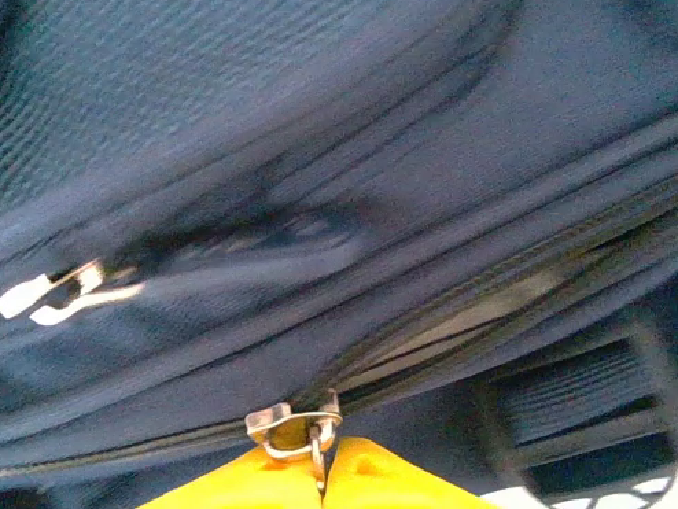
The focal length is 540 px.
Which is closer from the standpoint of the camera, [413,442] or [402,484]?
[402,484]

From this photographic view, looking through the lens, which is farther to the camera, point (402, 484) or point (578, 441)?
point (578, 441)

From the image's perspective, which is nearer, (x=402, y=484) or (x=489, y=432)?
(x=402, y=484)

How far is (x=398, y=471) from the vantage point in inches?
3.06

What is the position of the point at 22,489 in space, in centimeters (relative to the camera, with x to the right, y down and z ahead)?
(-6.1, 4.6, 10.1)

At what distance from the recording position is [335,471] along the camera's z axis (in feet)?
0.256

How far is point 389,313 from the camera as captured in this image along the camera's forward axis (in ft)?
0.288

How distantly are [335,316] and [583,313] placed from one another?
0.043m

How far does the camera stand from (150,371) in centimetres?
8.8

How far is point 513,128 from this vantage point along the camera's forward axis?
0.082 metres

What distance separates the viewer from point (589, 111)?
0.082 metres

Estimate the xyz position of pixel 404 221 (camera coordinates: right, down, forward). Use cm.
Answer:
(1.0, -0.5, 8.5)

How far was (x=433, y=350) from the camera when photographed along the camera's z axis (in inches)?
3.65

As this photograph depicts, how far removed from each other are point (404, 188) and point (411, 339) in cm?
2.5

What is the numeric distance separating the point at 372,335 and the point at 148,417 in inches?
1.63

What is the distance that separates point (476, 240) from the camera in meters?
0.086

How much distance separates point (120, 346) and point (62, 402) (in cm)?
1.6

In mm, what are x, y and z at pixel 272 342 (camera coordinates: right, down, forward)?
(-11, 14, 88)

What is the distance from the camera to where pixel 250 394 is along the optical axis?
90 mm

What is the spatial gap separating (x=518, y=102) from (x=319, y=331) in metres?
0.047
